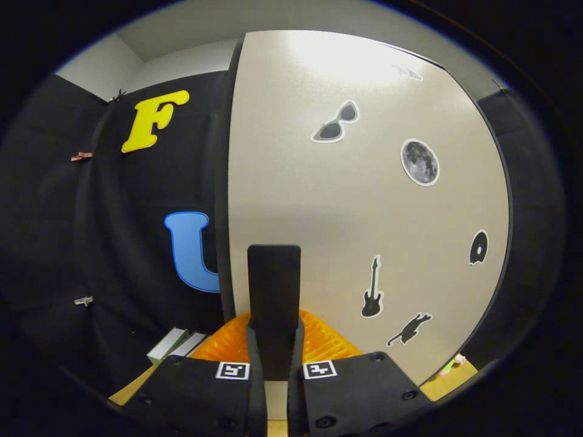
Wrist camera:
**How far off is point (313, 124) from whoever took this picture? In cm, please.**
14.5 cm.

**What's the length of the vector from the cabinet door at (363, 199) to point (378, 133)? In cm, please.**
7.2 cm.

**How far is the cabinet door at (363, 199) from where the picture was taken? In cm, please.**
14.3 cm.

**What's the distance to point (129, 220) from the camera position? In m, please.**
0.495 m.

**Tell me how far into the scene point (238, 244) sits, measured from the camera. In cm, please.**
13.8 cm.

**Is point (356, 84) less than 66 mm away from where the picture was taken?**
No.

